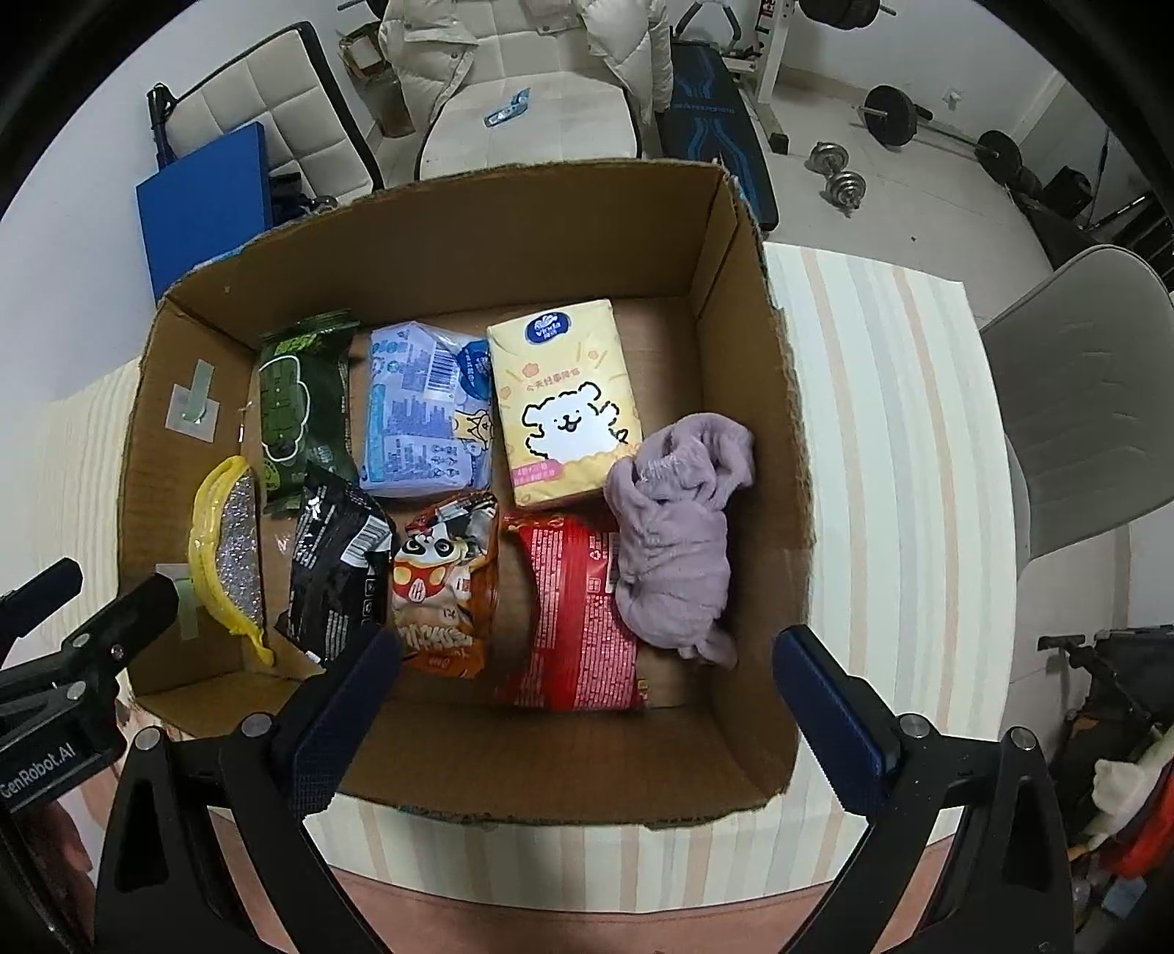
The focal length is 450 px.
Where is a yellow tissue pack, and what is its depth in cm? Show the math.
Position in the image: (562, 404)
Edges: (499, 416), (633, 390)
Size in the image = √((633 - 499)² + (416 - 390)²) = 136 px
True size ≈ 6.0 cm
Depth = focal length × true size / size in the image = 450 × 6.0 / 136 = 19.9 cm
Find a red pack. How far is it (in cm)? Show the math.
Position in the image: (577, 617)
Edges: (570, 514), (570, 711)
Size in the image = 711 - 514 = 197 px
True size ≈ 9.0 cm
Depth = focal length × true size / size in the image = 450 × 9.0 / 197 = 20.6 cm
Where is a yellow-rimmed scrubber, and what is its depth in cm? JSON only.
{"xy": [224, 544], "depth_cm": 20.9}
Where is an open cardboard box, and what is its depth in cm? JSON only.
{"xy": [456, 221], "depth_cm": 17.8}
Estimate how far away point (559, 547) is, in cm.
19.7
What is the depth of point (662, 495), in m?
0.162
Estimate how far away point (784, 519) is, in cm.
14.2
